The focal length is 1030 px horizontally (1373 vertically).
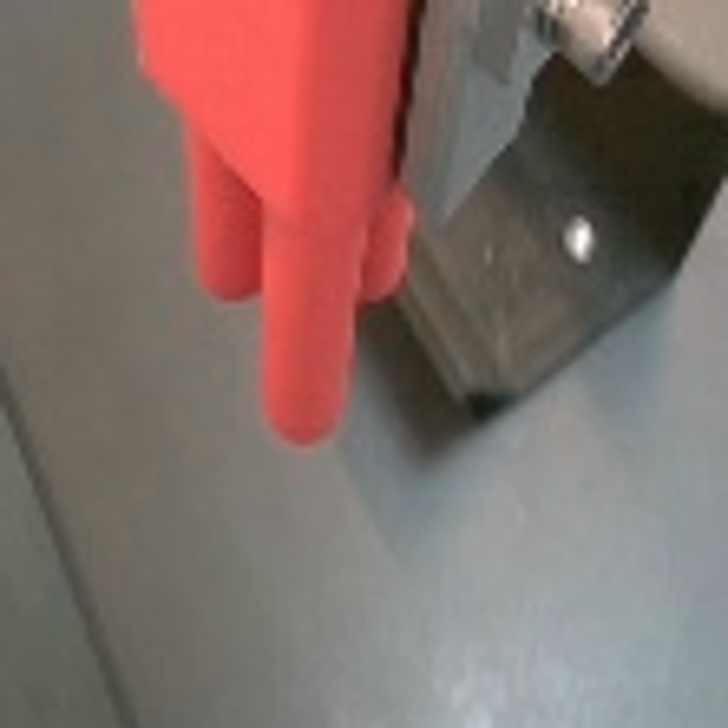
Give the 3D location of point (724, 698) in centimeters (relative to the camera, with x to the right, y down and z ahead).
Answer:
(10.5, 7.2, 32.7)

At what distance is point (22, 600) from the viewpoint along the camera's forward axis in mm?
288

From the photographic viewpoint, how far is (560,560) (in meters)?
0.336

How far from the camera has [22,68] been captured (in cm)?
38.1

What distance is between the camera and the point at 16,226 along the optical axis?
1.171 ft

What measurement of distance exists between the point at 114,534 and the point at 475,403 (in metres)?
0.123

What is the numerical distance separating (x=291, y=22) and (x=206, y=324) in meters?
0.244

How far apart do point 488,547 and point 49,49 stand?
0.711 ft

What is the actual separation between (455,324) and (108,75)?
15.6 cm

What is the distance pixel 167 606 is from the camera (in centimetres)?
31.7

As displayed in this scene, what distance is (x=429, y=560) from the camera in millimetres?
332

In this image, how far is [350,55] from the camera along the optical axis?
115 mm

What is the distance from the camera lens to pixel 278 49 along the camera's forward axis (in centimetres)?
11.8

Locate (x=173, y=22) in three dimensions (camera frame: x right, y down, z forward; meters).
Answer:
(-0.025, -0.034, 0.132)

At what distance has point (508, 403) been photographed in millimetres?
353

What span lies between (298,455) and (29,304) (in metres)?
0.102

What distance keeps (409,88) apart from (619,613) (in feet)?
0.770

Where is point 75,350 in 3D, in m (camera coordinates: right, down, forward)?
(-0.099, -0.003, 0.343)
